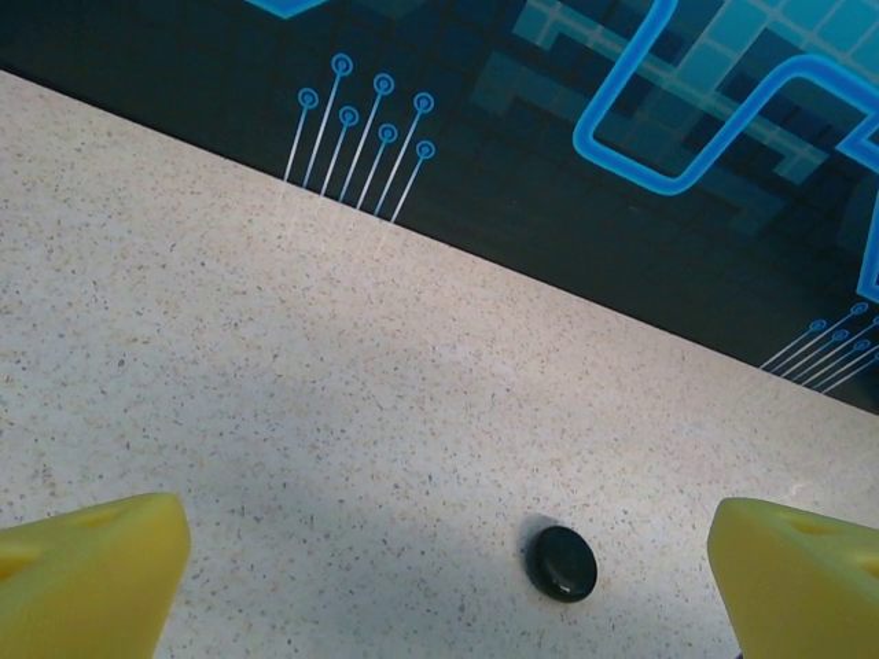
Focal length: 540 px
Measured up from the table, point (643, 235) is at 96 mm.
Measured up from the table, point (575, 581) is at 18 mm.
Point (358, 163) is 46 mm above the table.
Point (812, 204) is 196 mm above the table.
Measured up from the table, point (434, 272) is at 0 mm.
